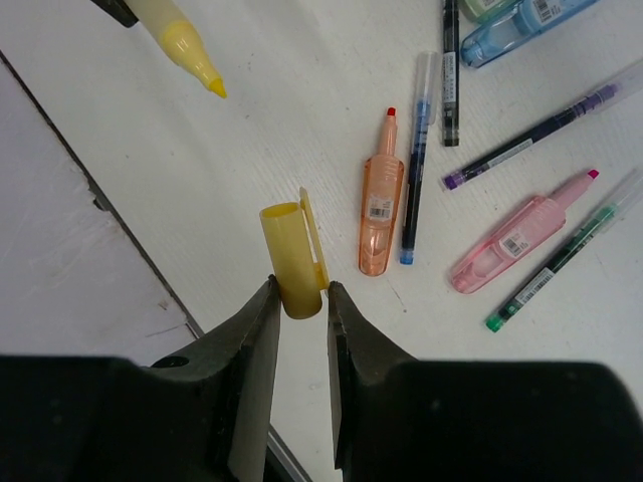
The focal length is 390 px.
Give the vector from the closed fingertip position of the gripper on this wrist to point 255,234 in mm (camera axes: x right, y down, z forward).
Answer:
(-45, -26, 154)

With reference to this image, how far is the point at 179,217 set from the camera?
12.19 inches

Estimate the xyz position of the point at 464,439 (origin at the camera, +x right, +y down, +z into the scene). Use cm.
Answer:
(1.1, 1.5, 3.0)

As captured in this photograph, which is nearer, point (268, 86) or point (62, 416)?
point (62, 416)

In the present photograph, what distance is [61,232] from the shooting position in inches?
12.95

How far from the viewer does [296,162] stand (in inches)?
11.22

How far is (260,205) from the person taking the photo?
297 millimetres

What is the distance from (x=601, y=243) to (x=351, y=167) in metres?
0.179

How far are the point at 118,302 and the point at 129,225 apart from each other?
2.79 inches

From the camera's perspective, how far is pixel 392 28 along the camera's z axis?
0.254 metres

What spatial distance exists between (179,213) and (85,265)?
102 millimetres

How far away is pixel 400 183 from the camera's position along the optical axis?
0.268m

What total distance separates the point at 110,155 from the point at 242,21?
144 millimetres

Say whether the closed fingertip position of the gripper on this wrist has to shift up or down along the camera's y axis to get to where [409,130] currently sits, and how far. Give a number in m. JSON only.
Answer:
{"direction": "up", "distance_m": 0.096}

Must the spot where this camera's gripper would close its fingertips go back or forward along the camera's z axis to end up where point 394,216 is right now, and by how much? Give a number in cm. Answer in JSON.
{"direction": "forward", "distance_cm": 12.4}

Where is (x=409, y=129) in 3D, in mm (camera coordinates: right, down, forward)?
(60, -80, 267)

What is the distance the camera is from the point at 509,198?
0.268 metres

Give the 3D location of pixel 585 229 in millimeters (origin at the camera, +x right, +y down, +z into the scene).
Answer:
(176, -12, 261)

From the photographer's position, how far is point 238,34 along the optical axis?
0.269 metres

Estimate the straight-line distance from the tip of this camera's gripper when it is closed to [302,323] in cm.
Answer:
17.3

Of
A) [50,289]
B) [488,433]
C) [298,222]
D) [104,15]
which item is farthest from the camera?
[50,289]

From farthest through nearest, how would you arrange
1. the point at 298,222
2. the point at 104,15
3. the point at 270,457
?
the point at 104,15 → the point at 298,222 → the point at 270,457

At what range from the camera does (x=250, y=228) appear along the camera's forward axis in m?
0.303

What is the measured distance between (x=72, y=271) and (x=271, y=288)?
286 mm

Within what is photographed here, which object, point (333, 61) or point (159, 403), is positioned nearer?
point (159, 403)

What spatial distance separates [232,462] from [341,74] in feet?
0.826

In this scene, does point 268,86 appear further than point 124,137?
No
